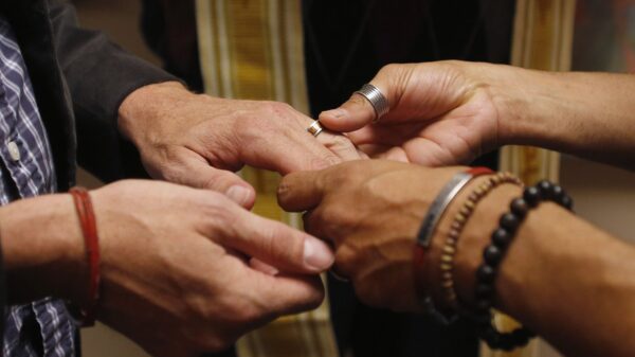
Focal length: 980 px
Q: Actual length of the black beaded bracelet @ [496, 259], please. Use millimeters. Roughly is fine.
A: Approx. 70 millimetres.
Q: Depth-wise, the black beaded bracelet @ [496, 259] or the silver ring @ [375, 101]: which comes first?
A: The black beaded bracelet.
